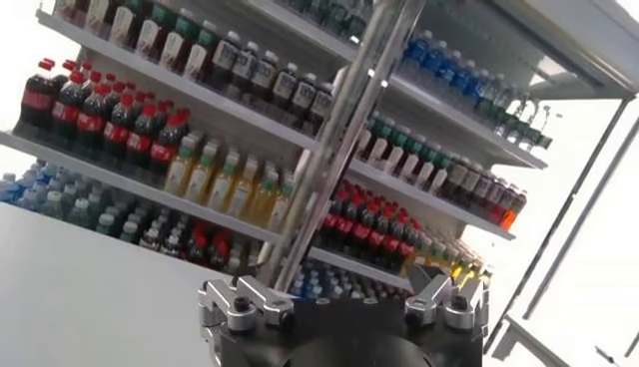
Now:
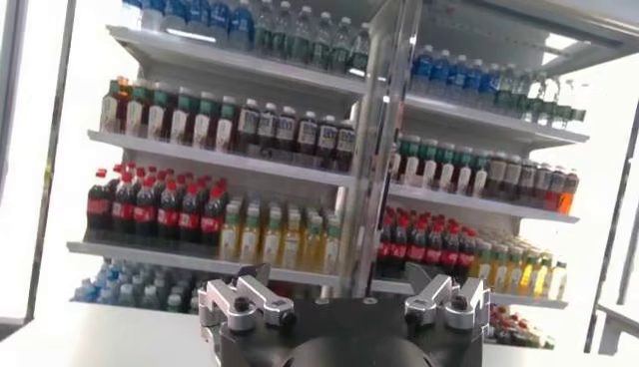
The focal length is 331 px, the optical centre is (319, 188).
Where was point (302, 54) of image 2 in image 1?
[299, 1]
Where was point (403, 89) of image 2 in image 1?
[391, 67]
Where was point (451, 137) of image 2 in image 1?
[423, 129]
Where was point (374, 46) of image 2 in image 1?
[377, 16]
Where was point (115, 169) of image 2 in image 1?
[65, 64]
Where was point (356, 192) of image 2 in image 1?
[320, 159]
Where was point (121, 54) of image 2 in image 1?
out of view
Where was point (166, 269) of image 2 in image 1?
[105, 187]
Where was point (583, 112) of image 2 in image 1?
[549, 140]
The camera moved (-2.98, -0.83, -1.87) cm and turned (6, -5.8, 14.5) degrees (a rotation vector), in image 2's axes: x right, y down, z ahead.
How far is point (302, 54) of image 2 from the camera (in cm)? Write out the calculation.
Match in image 1: (299, 1)
Lens distortion: small
Corrected for the turn = (299, 1) rotated by (-6, 5.8, -14.5) degrees = (293, 51)
Parallax in x = 293 - 302 = -9 px, too small to triangulate
Estimated depth ≈ 119.8 cm
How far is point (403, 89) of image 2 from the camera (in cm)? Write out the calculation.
Match in image 1: (391, 67)
Lens distortion: small
Corrected for the turn = (391, 67) rotated by (-6, 5.8, -14.5) degrees = (395, 84)
Parallax in x = 395 - 403 = -8 px, too small to triangulate
Estimated depth ≈ 107.5 cm
